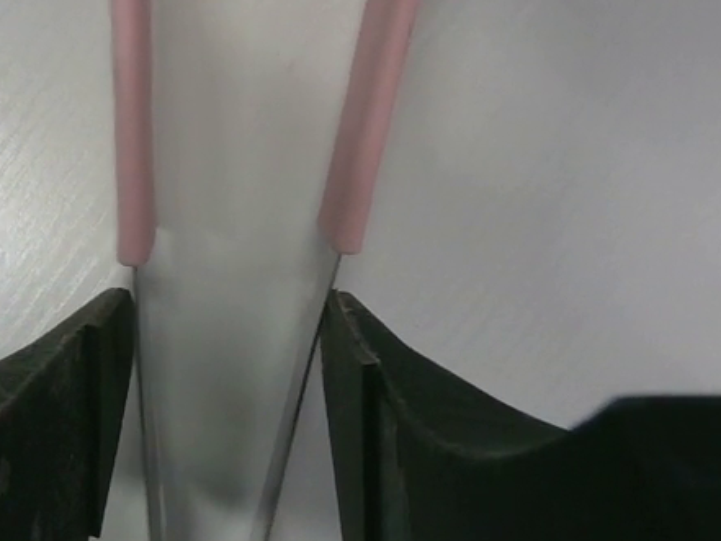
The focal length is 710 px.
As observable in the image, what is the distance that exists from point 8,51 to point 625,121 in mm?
132

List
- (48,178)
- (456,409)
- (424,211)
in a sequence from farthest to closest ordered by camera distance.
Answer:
1. (424,211)
2. (48,178)
3. (456,409)

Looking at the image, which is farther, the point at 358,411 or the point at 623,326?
the point at 623,326

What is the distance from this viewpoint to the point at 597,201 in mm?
167

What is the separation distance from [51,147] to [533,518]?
120 mm

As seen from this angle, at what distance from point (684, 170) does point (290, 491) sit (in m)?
0.12

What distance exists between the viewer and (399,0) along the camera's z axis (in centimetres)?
14.5

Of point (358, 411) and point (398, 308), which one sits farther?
point (398, 308)

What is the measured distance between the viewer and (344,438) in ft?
0.39

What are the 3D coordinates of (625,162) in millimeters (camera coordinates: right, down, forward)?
(58, -24, 166)

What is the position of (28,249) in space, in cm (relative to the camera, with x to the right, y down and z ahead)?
(-6.9, -0.4, 14.0)

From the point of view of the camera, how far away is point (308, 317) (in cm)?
15.8

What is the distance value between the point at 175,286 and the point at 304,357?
0.03 m

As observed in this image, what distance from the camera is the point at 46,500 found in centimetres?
8.9

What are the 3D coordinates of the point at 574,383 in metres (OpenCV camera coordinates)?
(0.049, 0.026, 0.178)

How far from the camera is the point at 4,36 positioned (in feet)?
0.42

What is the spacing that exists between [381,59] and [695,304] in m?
0.10

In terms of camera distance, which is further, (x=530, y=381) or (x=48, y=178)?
(x=530, y=381)

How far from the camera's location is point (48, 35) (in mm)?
130

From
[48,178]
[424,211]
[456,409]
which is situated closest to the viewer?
[456,409]

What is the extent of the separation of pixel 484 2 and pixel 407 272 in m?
0.06

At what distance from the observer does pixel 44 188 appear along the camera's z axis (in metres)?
0.14

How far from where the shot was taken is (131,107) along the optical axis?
13.6 centimetres
